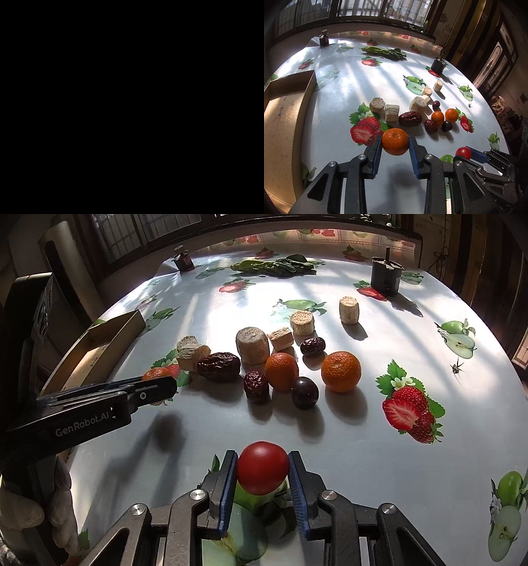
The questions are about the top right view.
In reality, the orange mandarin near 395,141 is 31 millimeters wide.
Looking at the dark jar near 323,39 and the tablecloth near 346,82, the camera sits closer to the tablecloth.
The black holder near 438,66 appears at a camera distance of 377 millimeters.
